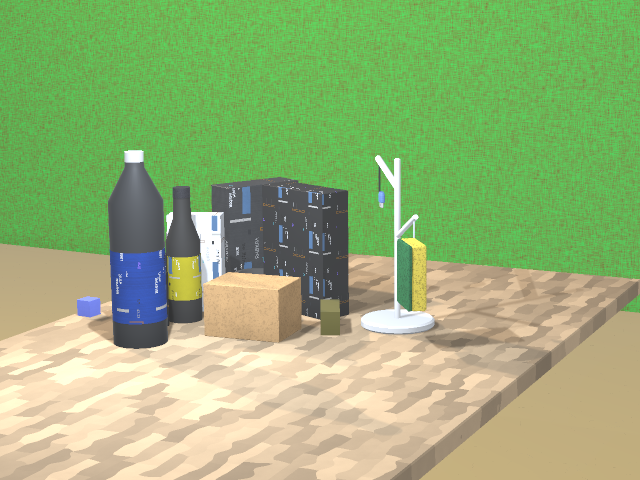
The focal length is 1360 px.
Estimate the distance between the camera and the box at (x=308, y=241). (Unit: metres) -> 2.34
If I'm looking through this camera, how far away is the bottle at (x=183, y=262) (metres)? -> 2.31
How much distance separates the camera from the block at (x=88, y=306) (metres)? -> 2.38
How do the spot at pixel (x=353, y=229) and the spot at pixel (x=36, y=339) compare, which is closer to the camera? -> spot at pixel (x=36, y=339)
